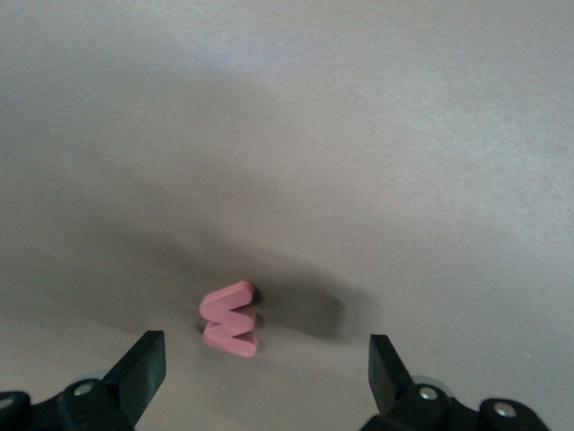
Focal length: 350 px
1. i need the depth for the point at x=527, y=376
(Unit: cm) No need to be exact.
That's 17 cm.
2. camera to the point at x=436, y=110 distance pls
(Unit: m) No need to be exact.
Approximately 0.14 m.
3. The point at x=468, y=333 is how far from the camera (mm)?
It's 165 mm away.
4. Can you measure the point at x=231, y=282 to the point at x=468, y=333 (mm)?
The distance is about 115 mm.
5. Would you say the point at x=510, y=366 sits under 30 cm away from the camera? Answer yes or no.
Yes.
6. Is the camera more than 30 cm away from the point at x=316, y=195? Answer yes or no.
No.
